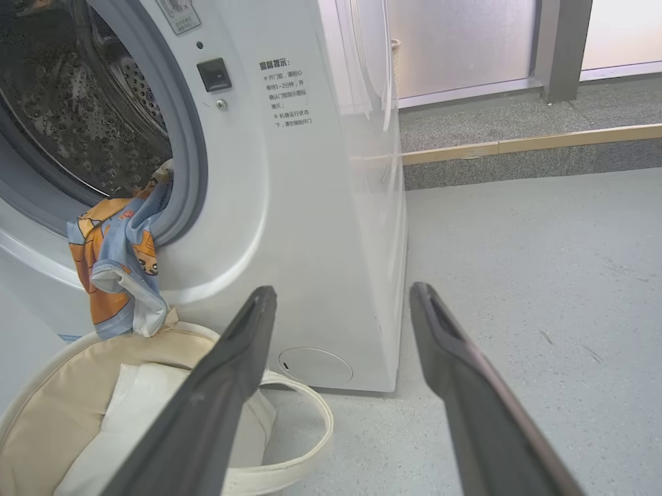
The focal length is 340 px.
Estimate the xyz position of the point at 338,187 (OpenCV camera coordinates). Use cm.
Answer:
(0.6, -5.2, 29.1)

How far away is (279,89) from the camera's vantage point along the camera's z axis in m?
0.247

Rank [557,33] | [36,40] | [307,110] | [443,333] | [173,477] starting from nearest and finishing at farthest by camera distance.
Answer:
[173,477] → [443,333] → [307,110] → [36,40] → [557,33]

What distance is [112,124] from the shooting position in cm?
65.6

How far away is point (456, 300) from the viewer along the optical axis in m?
0.655

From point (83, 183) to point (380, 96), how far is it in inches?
17.04

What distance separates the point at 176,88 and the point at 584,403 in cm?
62.9

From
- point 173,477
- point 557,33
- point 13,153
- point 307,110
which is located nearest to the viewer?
point 173,477

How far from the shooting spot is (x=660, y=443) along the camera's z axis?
40.1 cm

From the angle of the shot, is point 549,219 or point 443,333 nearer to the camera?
point 443,333

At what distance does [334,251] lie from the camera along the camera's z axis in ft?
1.115

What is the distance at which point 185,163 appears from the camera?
32.6cm

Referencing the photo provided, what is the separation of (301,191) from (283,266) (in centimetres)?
10.3

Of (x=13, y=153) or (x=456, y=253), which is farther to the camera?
(x=456, y=253)

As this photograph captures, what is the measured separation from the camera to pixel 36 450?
0.414 metres

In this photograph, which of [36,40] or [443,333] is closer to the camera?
[443,333]

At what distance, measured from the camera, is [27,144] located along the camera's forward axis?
17.47 inches

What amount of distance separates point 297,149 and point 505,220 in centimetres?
69.9

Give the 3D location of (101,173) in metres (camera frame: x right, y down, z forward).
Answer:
(-0.356, -0.115, 0.527)

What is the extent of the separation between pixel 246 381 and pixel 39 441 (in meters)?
0.536

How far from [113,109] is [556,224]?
0.983 m

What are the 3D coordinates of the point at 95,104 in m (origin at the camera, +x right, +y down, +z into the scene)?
(-0.444, -0.271, 0.637)

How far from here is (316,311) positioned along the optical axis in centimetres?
41.0
